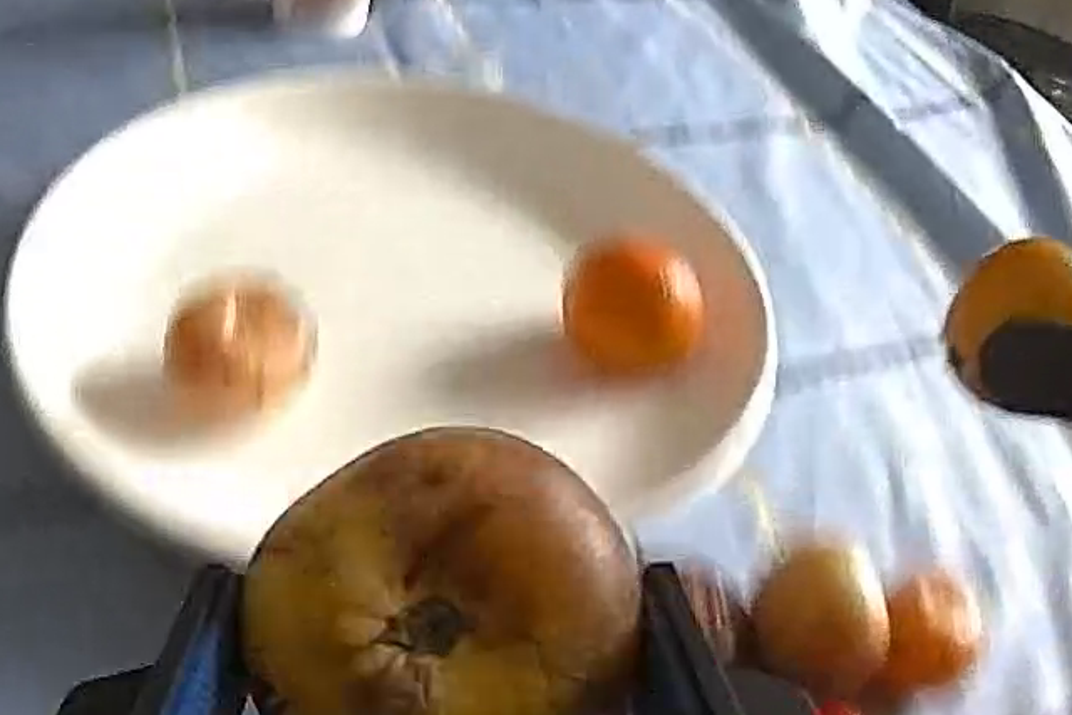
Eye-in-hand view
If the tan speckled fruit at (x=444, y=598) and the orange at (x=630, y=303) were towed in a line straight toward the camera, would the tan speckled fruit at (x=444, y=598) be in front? yes
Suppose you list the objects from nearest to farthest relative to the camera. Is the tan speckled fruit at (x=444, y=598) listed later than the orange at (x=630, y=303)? no
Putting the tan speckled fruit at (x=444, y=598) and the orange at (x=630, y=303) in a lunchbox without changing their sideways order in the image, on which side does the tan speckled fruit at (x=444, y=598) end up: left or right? left
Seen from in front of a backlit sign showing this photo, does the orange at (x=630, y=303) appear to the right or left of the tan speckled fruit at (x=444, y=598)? right
